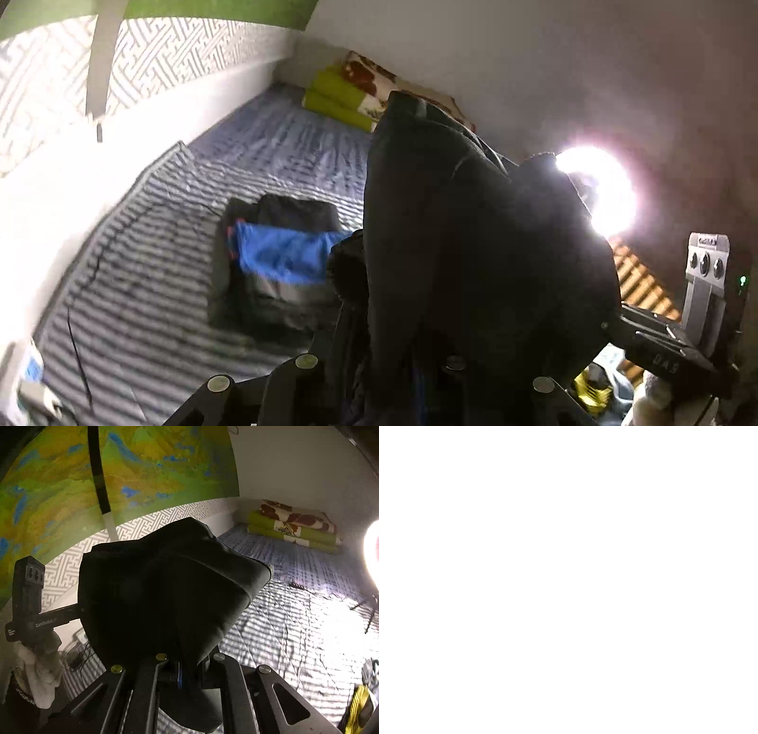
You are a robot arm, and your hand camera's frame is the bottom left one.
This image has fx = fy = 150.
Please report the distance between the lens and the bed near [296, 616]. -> Approx. 42.7 cm
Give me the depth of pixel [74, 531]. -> Approx. 36.5 cm
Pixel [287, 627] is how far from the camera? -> Approx. 40.3 cm
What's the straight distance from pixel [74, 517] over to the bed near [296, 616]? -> Approx. 86.7 cm
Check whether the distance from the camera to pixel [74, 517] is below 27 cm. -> No
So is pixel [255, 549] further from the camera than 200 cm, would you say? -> No
